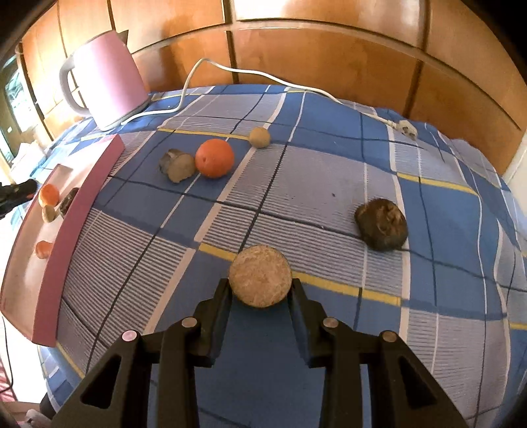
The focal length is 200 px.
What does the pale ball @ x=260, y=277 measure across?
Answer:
0.038 meters
